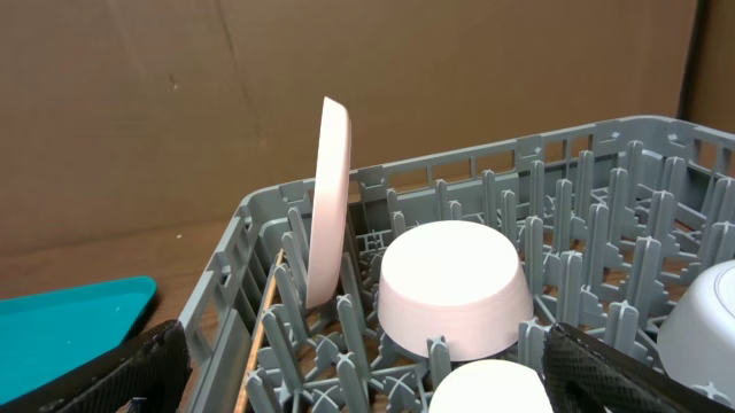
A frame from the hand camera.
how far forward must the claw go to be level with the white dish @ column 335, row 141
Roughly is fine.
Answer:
~7 inches.
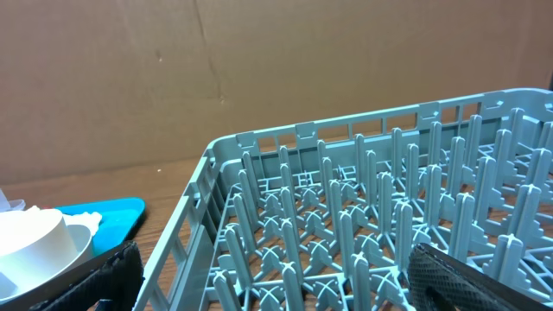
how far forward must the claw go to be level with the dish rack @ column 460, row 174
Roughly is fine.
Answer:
~9 inches.
